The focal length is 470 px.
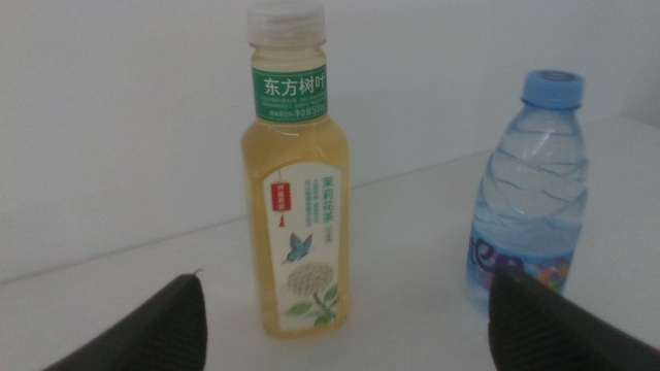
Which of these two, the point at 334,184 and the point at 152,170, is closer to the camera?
the point at 334,184

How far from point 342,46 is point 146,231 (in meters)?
0.231

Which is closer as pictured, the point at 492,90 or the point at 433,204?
the point at 433,204

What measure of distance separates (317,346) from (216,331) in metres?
0.069

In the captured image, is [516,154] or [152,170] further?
[152,170]

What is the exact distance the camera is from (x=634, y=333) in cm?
30.6

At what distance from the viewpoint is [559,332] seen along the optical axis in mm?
86

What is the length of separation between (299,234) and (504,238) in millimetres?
125

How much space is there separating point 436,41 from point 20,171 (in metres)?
0.362

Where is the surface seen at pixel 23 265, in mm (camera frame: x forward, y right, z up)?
(366, -244, -61)

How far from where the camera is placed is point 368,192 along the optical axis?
0.467m

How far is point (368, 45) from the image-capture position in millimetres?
413

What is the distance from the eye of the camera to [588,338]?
0.081 metres

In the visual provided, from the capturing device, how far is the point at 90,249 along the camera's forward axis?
0.385 meters

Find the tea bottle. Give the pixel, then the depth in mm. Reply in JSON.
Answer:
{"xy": [294, 186], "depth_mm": 248}

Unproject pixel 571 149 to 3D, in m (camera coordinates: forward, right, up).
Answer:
(0.261, 0.132, 0.021)

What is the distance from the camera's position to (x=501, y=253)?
0.288 m

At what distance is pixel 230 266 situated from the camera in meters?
0.370
